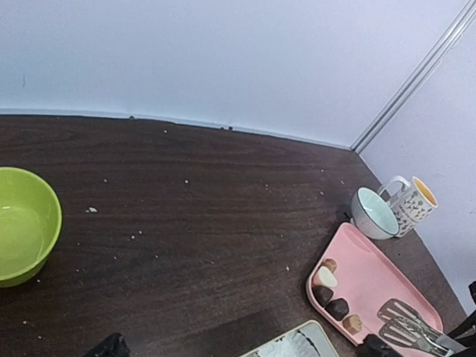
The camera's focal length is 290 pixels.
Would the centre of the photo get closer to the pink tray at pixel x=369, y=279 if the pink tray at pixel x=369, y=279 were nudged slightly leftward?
yes
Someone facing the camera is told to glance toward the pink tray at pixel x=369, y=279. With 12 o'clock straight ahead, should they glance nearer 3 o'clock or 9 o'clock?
9 o'clock
